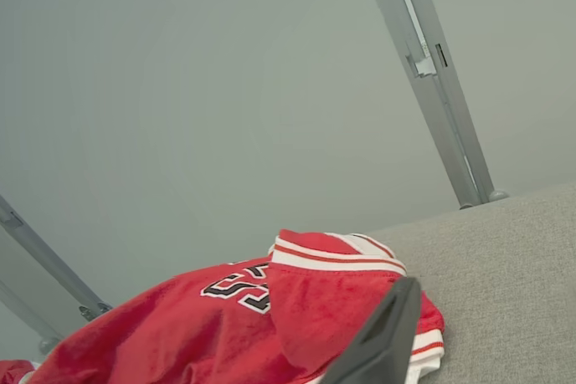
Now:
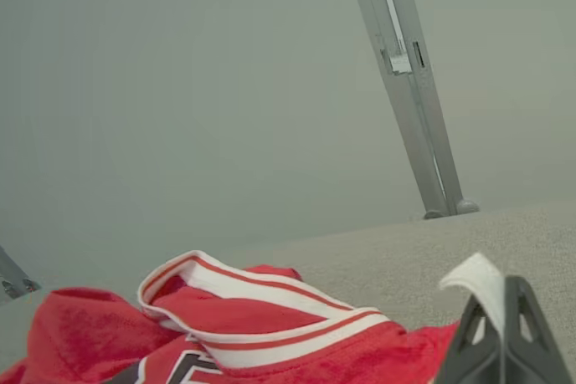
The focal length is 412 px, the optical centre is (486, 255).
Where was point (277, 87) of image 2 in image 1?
[313, 101]
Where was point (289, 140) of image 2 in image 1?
[327, 150]
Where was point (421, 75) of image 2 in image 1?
[445, 75]
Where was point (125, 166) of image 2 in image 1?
[181, 190]
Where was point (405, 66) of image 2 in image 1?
[430, 68]
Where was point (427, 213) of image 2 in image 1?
[462, 206]
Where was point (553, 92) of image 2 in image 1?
[574, 76]
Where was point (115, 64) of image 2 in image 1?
[166, 95]
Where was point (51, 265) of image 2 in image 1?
[121, 288]
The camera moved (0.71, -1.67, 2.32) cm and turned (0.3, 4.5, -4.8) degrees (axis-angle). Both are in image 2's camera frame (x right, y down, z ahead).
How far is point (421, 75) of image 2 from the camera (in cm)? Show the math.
Match in image 1: (445, 75)
Lens distortion: small
Corrected for the turn = (445, 75) rotated by (-0.3, -4.5, 4.8) degrees = (427, 72)
Shift in x = 427 - 421 = 6 px, too small to triangulate
Estimated depth: about 62.7 cm
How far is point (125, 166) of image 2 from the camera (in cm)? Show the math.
Match in image 1: (181, 190)
Lens distortion: too large to triangulate
Estimated depth: about 72.3 cm
